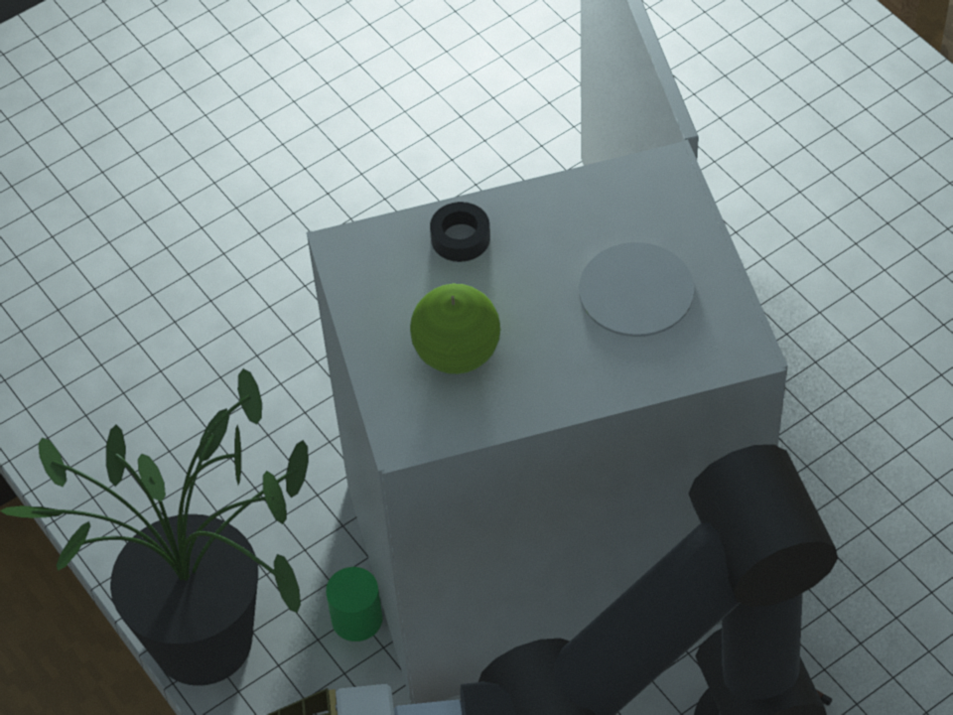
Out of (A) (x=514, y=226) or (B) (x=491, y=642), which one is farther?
(B) (x=491, y=642)

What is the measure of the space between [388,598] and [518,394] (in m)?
0.343

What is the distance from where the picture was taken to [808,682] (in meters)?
2.080

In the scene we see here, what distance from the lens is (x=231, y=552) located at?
7.223ft

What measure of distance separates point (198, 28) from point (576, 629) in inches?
39.14

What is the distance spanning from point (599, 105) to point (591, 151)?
0.115 metres

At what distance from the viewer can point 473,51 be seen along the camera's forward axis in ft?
9.015

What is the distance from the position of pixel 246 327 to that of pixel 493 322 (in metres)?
0.669

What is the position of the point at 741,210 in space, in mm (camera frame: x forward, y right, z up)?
(2588, 303, 169)

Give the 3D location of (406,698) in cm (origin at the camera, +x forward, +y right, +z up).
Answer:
(224.7, -7.0, -33.9)

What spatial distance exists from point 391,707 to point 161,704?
1.483 metres

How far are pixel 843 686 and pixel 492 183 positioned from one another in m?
0.742

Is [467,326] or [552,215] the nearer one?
[467,326]

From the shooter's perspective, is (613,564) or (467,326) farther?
(613,564)

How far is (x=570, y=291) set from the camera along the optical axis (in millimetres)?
1991

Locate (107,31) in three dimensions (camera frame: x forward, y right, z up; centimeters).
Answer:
(279.2, -45.6, 40.3)

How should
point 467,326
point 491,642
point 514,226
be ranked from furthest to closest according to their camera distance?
point 491,642, point 514,226, point 467,326

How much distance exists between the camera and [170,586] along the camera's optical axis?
2.182m

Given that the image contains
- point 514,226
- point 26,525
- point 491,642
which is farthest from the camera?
point 26,525

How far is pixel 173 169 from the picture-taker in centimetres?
265.8

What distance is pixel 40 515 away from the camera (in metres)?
2.072

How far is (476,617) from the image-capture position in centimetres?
213.0

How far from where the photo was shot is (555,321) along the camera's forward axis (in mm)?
1973
